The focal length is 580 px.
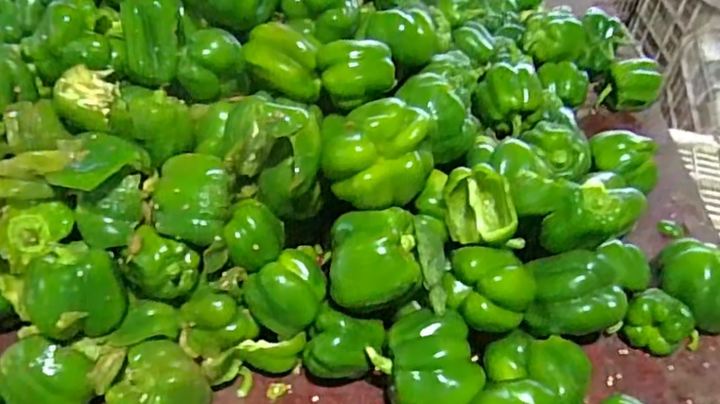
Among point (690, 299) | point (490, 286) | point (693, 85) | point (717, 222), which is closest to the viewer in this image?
point (490, 286)

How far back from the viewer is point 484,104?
0.741m

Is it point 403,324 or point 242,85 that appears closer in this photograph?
point 403,324

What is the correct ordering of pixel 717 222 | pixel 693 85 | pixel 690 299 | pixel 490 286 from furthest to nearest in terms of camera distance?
pixel 693 85
pixel 717 222
pixel 690 299
pixel 490 286

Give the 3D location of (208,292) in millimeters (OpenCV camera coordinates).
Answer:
(-147, 88, 563)

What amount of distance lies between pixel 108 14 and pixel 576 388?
1.908 feet

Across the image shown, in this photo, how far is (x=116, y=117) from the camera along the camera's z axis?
54.0 cm

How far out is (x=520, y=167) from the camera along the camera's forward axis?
1.941 ft

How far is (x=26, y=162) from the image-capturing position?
49.8cm

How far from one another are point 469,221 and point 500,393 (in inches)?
6.58

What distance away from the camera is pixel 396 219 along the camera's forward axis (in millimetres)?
539

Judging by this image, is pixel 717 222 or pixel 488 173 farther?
pixel 717 222

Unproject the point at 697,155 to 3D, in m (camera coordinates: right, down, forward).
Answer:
(0.494, -0.068, 0.849)

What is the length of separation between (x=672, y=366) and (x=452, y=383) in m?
0.249

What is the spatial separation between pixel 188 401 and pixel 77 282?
141 mm

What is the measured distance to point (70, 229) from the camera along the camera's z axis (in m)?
0.526

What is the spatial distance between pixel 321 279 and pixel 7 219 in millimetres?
283

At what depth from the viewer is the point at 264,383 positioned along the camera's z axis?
1.893 feet

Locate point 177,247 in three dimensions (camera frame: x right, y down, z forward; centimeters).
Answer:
(-16.5, 4.1, 52.5)

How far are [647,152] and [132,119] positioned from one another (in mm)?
587

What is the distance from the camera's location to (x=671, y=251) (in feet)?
1.984

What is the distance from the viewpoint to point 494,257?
0.535 metres

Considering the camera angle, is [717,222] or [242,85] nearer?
[242,85]
